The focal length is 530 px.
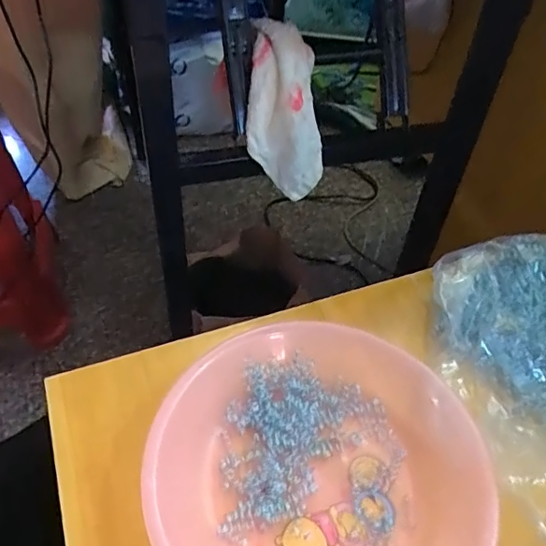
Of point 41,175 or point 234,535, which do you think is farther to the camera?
point 41,175

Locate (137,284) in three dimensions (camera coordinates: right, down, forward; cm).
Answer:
(-29.0, 2.5, 112.7)

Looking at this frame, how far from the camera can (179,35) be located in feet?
4.710

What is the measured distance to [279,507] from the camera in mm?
304

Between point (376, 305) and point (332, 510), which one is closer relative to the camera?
point (332, 510)

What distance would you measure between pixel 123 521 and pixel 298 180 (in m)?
0.371

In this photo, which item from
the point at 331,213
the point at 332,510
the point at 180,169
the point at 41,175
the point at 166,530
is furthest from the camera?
the point at 331,213

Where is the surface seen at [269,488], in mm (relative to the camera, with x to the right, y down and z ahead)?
(-2, 126, 308)

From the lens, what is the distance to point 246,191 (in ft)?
4.502

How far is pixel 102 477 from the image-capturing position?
32.7 cm

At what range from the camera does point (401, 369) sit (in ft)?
1.168

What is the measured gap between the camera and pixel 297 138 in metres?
0.546

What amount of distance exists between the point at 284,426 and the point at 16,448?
0.240 metres

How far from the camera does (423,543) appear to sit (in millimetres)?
297

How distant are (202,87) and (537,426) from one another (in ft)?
4.571

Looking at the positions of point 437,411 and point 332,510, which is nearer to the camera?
point 332,510

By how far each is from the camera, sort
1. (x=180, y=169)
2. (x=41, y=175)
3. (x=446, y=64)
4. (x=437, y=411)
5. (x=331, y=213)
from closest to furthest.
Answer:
(x=437, y=411) → (x=180, y=169) → (x=446, y=64) → (x=41, y=175) → (x=331, y=213)

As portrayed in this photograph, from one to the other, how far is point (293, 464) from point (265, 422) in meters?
0.033

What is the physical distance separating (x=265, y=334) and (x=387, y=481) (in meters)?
0.119

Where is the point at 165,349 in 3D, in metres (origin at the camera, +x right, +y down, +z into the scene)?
(-0.078, 0.056, 0.385)

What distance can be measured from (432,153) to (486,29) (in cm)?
14.6

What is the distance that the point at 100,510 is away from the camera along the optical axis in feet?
1.042

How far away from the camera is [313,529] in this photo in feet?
0.993
